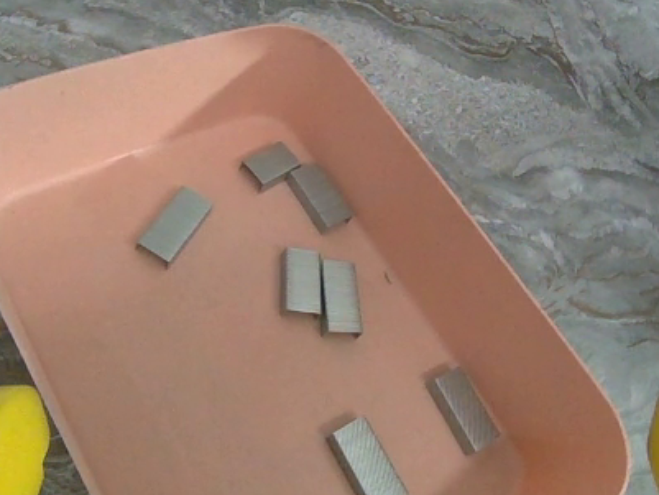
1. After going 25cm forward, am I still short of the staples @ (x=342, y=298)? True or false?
False
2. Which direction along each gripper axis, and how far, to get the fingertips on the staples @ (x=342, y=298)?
Left by 0.1cm / down by 5.8cm / forward by 11.1cm
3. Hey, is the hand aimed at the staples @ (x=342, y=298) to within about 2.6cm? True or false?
False
